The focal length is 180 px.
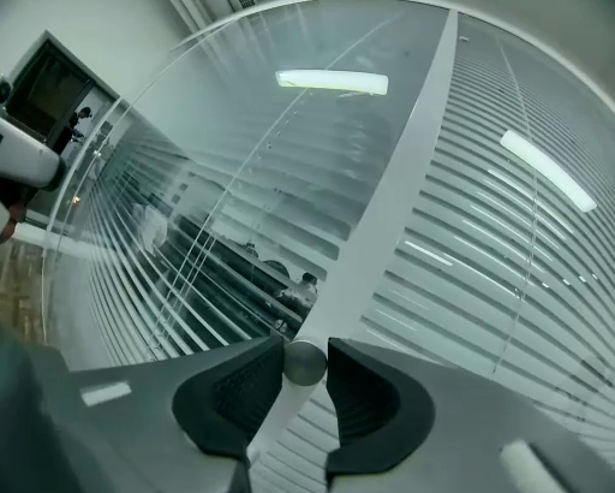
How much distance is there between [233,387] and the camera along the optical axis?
0.205 feet

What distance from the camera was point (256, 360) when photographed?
79 millimetres

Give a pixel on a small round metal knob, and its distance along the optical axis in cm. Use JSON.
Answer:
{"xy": [306, 363], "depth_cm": 10.4}

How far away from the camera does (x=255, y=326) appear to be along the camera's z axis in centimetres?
16.3

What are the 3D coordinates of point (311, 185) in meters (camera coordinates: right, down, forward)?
(0.004, -0.064, 0.186)

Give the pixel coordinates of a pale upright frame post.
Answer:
[393,192]

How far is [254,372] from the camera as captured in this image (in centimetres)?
7.7

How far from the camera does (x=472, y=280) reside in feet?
0.38

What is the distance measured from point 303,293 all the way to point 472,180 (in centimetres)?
19.1

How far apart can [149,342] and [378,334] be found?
11.41 inches

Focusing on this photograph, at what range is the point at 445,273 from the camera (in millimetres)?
121

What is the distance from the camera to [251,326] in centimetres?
16.4

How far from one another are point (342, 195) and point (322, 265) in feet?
0.23

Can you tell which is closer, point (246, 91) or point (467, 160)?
point (467, 160)

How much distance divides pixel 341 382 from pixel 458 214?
0.516ft

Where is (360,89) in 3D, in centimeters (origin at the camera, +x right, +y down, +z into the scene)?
(7.7, -23.2, 21.5)

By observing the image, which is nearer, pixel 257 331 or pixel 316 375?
pixel 316 375

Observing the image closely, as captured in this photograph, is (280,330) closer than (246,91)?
Yes

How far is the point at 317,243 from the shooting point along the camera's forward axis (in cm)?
16.8
